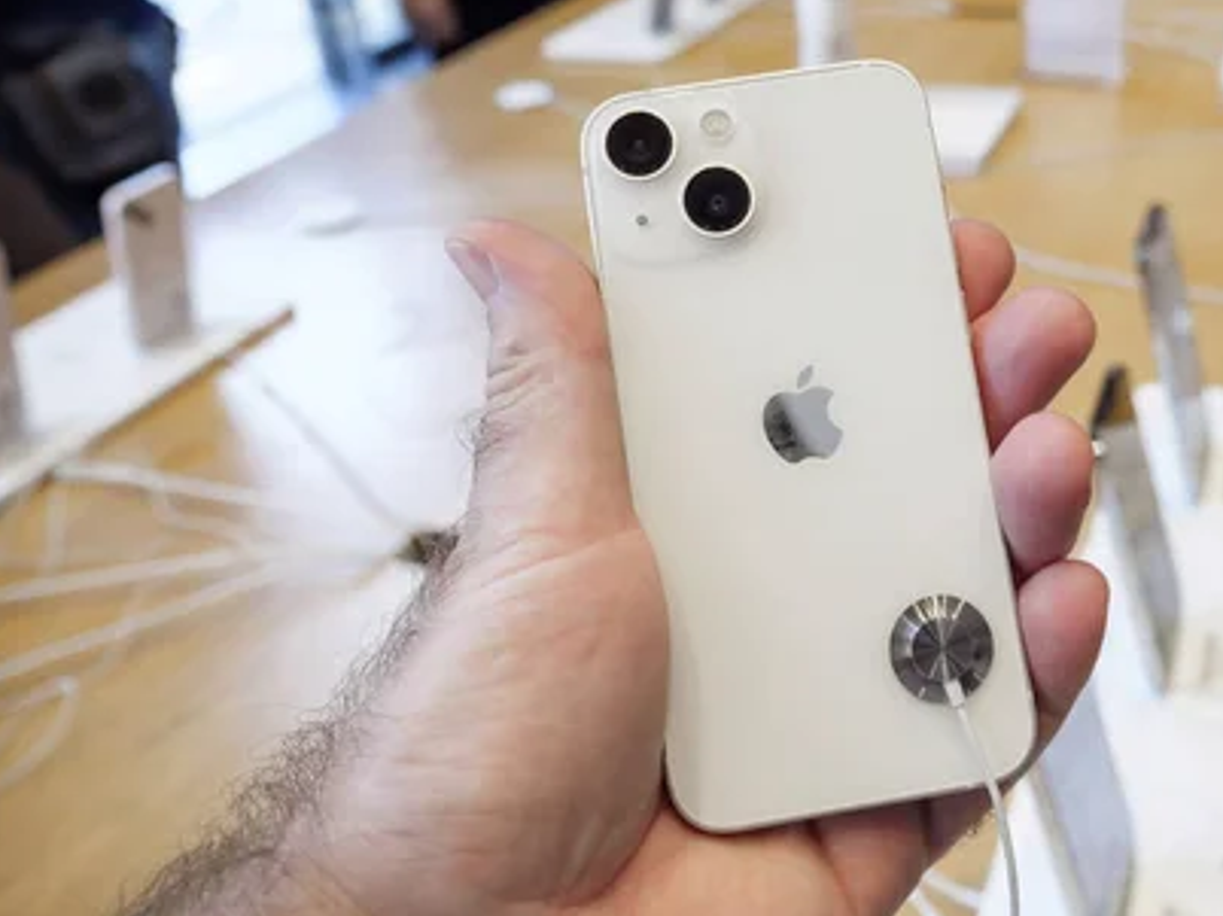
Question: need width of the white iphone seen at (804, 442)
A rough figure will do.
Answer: 6 cm

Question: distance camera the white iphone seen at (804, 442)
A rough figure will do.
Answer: 36 cm

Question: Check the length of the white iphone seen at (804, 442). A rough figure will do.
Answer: 13 cm

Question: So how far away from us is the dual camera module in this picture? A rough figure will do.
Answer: 37 cm

